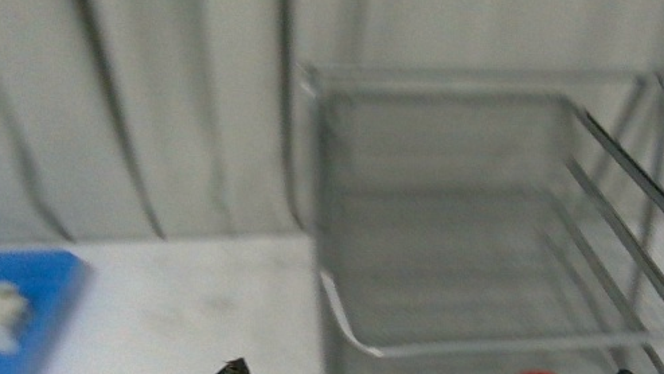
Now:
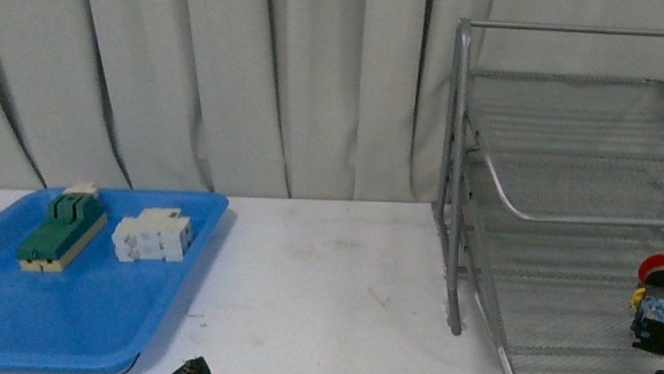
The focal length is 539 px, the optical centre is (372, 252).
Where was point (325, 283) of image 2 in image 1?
[187, 365]
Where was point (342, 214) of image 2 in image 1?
[218, 258]
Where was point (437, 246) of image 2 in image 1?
[321, 299]
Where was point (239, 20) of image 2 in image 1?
[50, 55]
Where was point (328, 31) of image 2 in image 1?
[166, 61]
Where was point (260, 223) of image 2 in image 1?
[121, 280]
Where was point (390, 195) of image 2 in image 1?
[272, 232]
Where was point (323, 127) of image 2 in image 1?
[181, 165]
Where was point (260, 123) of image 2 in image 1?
[103, 167]
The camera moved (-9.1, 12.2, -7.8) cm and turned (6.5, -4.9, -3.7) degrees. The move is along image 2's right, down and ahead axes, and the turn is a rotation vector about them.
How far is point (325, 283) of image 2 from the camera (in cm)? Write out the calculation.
In image 1: (187, 365)
Lens distortion: small
With the camera's turn undone = (187, 365) rotated by (-6.5, 4.9, 3.7) degrees = (224, 416)
Parallax in y = 416 - 283 = 133 px
Pixels from centre = 416 - 252 = 164 px
Depth = (focal length · move down - pixels from centre · move ahead) / parallax = (539 · 12.2 - 164 · (-7.8)) / 133 = (6575.8 - (-1279.2)) / 133 = 7855 / 133 = 59.1 cm
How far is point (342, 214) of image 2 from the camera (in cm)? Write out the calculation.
In image 1: (218, 258)
Lens distortion: small
With the camera's turn undone = (218, 258) rotated by (-6.5, 4.9, 3.7) degrees = (264, 310)
Parallax in y = 310 - 214 = 96 px
Pixels from centre = 310 - 252 = 58 px
Depth = (focal length · move down - pixels from centre · move ahead) / parallax = (539 · 12.2 - 58 · (-7.8)) / 96 = (6575.8 - (-452.4)) / 96 = 7028.2 / 96 = 73.2 cm
